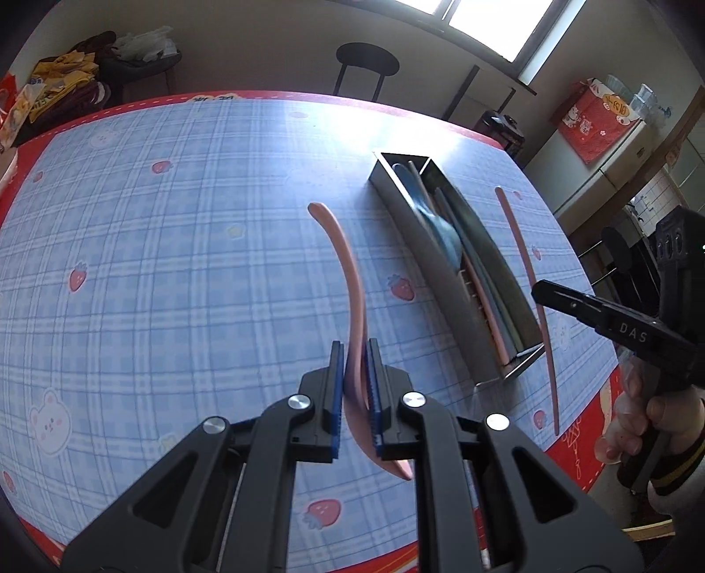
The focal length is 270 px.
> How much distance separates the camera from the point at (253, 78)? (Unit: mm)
841 millimeters from the camera.
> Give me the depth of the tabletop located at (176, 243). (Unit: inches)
It's roughly 8.3 inches from the lens.
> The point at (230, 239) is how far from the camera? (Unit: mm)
Roughly 230 millimeters.
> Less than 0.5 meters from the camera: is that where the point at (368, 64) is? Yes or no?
no
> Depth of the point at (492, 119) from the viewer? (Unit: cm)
It's about 104.1 centimeters away.
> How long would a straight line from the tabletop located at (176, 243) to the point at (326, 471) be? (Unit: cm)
23.0 centimeters or so.
